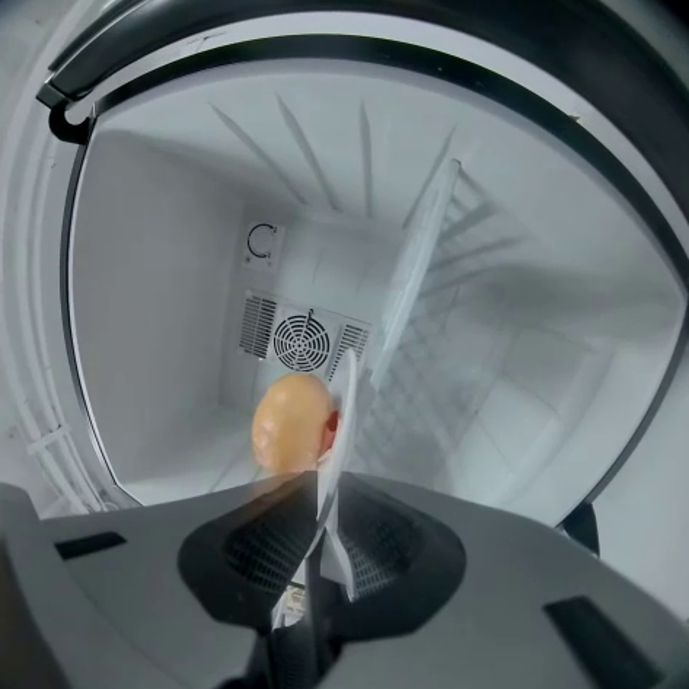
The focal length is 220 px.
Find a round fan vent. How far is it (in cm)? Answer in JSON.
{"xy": [300, 338], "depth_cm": 30.7}
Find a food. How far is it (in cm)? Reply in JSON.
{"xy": [294, 417], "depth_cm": 15.7}
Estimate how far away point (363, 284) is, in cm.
27.0
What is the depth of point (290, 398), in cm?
15.8
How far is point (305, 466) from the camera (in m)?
0.158
